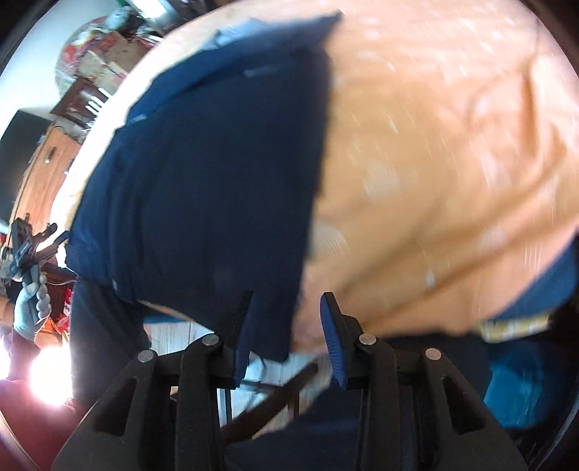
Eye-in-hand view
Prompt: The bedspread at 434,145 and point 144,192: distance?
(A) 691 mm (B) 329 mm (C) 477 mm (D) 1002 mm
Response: B

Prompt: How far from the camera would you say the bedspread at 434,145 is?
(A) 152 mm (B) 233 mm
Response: A

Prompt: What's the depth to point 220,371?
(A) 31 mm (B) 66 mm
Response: B

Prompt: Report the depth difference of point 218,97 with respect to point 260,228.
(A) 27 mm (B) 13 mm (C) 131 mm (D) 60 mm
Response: D

